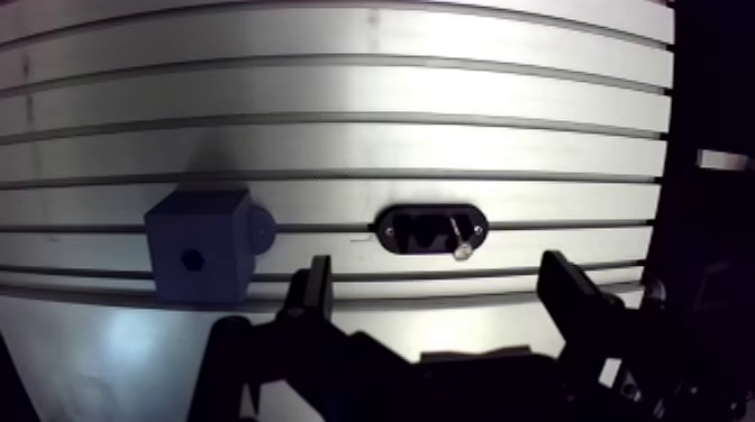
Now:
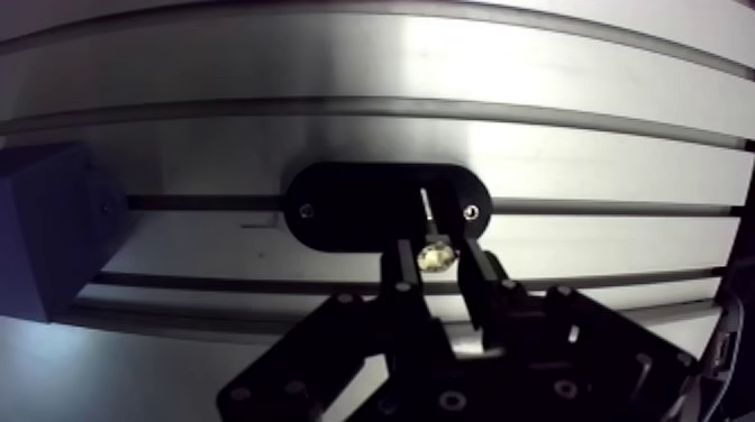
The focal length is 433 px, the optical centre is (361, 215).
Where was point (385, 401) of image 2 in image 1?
on the gripper
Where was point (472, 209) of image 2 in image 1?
[478, 228]
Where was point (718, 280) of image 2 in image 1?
[642, 268]
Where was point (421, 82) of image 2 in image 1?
[451, 160]
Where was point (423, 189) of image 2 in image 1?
[452, 218]
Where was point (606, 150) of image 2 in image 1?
[555, 191]
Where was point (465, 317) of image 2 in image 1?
[476, 292]
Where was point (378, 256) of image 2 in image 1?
[430, 256]
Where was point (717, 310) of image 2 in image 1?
[642, 288]
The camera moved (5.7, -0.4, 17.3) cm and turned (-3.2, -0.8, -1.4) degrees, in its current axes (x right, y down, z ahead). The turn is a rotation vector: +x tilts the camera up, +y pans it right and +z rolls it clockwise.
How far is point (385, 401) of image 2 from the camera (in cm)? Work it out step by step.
Same point in image 1: it moves with the camera, so can't triangulate
Estimated depth ~ 9.2 cm
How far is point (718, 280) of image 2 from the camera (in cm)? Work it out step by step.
Same point in image 1: (642, 268)
Lens distortion: too large to triangulate
Estimated depth ~ 24.8 cm
